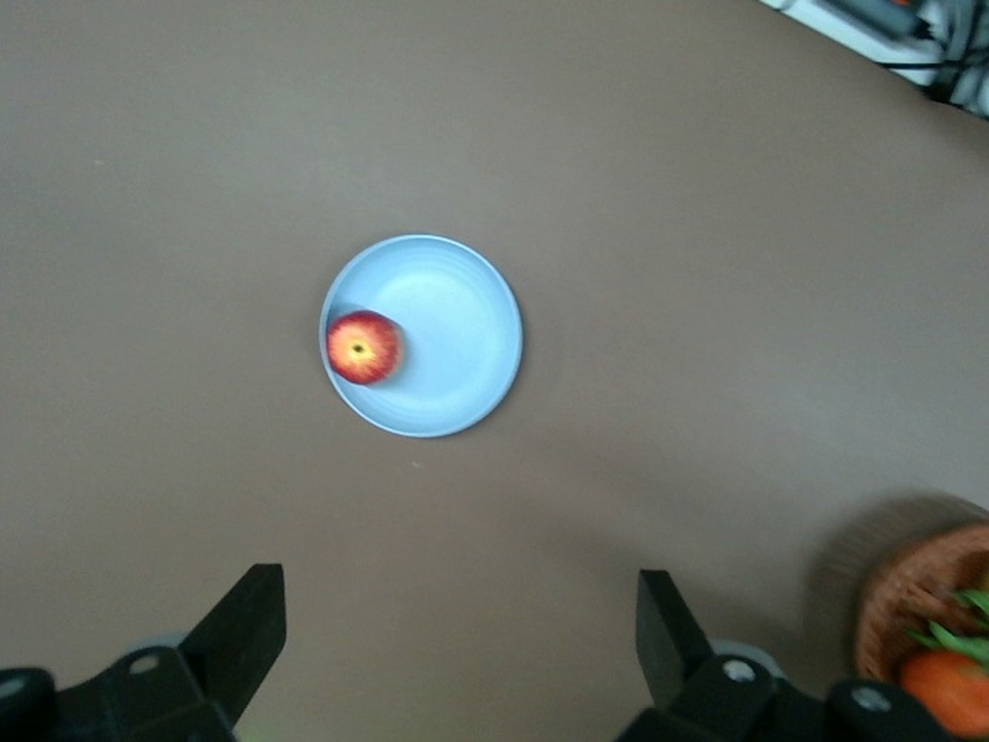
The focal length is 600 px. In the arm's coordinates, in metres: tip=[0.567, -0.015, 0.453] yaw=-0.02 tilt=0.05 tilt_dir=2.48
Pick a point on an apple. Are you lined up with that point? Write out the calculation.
Apple: pixel (362, 339)
Where the gripper would land: (508, 412)
Offset right in the picture ≈ -0.132 m
Offset up in the picture ≈ 0.077 m
Picture right, in the arm's axes = (cos(yaw), sin(yaw)) = (cos(-0.02), sin(-0.02)) = (1.000, -0.020)
Picture up, in the arm's axes = (-sin(yaw), cos(yaw)) = (0.020, 1.000)
Move = offset right · picture right + offset up · picture up = -0.132 · (1.000, -0.020) + 0.077 · (0.020, 1.000) = (-0.130, 0.080) m
Goal = tip + move = (0.567, -0.015) + (-0.130, 0.080) = (0.437, 0.065) m
Length of the move = √((-0.130)² + 0.080²) = 0.153 m
Lined up (within 0.02 m)? 0.153 ≥ 0.02, so no
